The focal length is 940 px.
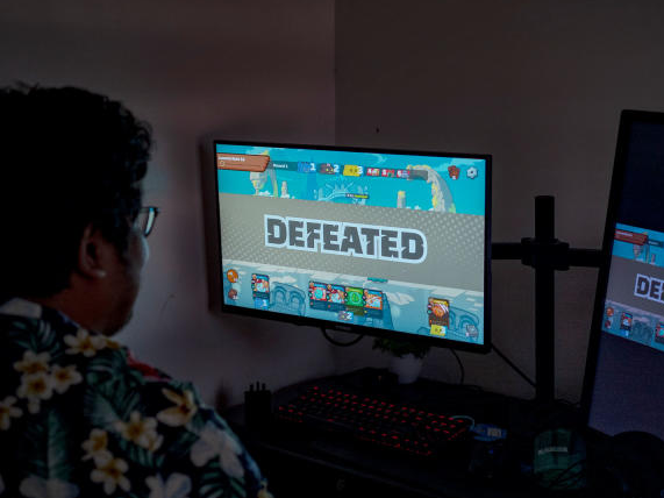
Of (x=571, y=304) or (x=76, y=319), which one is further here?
(x=571, y=304)

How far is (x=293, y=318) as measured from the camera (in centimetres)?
205

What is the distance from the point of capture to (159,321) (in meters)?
2.04

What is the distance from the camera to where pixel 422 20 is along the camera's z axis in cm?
217

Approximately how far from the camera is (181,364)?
82.3 inches

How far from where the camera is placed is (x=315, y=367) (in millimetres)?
2387

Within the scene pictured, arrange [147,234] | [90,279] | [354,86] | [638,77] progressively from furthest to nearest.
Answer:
[354,86] → [638,77] → [147,234] → [90,279]

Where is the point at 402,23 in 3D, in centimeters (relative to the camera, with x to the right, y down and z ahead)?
(17, -53, 220)

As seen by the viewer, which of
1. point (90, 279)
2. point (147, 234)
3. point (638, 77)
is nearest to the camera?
point (90, 279)

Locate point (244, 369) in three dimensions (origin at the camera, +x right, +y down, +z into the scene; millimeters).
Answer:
(-205, 283, 2216)

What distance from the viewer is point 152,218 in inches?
60.1

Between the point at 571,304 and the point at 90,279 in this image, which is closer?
the point at 90,279

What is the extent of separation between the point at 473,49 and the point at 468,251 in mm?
530

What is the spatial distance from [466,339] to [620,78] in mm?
604

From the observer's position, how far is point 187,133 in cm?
203

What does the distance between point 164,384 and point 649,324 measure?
0.89m

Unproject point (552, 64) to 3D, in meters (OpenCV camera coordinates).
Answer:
(0.46, -0.39, 1.98)

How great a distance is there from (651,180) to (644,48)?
0.39 metres

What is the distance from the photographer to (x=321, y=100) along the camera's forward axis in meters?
2.33

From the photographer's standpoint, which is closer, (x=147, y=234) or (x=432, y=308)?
(x=147, y=234)

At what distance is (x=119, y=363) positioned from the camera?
1116 millimetres

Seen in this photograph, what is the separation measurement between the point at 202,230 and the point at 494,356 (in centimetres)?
73

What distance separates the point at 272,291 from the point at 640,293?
79 centimetres
